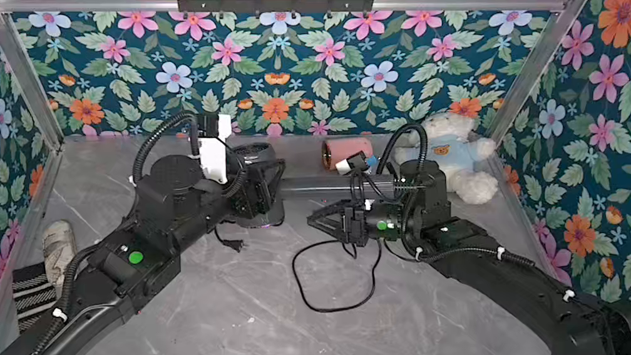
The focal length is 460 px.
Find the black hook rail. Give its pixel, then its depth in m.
(258, 4), 0.934 m
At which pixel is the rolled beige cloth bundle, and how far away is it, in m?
(58, 239), 0.991 m
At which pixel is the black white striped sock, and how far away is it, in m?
(25, 287), 0.950 m
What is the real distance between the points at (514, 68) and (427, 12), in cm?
28.6
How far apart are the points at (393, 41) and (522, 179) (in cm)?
49.0
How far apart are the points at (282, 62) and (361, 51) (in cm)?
18.6
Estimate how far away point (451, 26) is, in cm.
101.8
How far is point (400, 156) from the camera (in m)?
1.138
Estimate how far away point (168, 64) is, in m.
1.085
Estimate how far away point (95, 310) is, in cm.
46.7
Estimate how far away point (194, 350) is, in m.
0.879
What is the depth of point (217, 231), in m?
1.041
